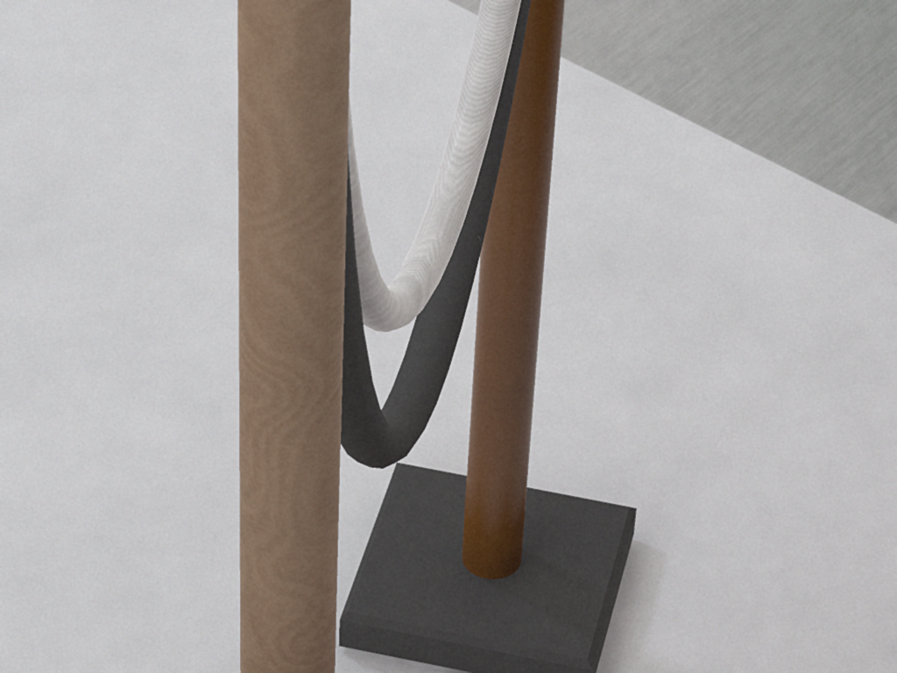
Along the viewing direction, how far away is the spot at pixel (x=618, y=535), in inches? Leave out the unit. 37.5
The spot at pixel (x=319, y=134) is it farther from camera than the spot at pixel (x=839, y=184)? Yes or no? No.
Quick check: how far is the spot at pixel (x=382, y=358) from the spot at pixel (x=319, y=134), in inches? Leave out the unit. 19.3
